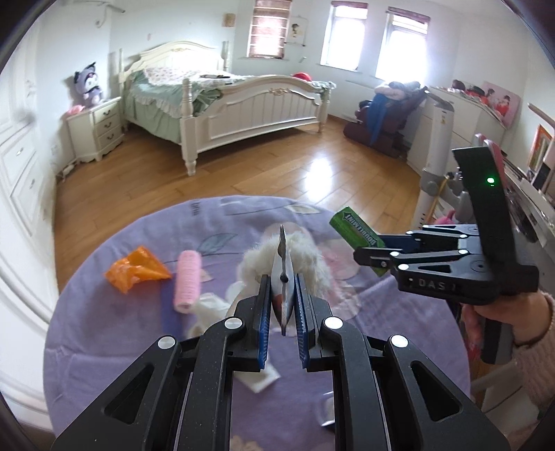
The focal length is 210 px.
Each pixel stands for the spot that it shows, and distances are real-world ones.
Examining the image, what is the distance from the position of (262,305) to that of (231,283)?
15.8 cm

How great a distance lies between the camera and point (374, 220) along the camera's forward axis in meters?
1.268

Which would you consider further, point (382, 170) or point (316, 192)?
point (382, 170)

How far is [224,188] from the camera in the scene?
1.318 metres

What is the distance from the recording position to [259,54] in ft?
9.305

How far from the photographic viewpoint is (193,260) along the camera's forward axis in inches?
8.98

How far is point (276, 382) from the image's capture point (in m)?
0.165

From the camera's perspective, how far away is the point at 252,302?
9.5cm

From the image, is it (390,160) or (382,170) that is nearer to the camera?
(382,170)

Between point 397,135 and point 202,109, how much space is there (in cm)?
232.1

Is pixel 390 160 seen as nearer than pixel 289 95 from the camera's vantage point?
No

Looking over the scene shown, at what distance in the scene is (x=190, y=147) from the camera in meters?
1.265

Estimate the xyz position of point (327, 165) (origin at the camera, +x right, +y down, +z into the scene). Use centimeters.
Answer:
(41.3, -56.4, 175.2)

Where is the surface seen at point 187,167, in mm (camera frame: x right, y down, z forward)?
(-643, -445, 1357)

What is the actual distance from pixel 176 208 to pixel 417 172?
100.62 inches

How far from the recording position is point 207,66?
2.542 m

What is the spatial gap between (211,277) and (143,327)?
102 millimetres

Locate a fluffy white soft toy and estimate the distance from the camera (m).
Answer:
(298, 257), 0.123 m
